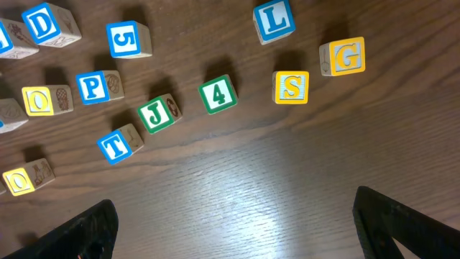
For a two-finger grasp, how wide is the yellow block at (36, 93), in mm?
29 mm, roughly.
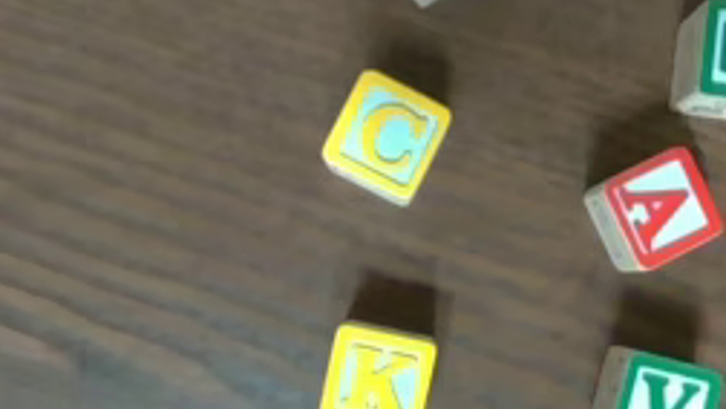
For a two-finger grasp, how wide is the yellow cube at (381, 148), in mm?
29 mm, roughly.
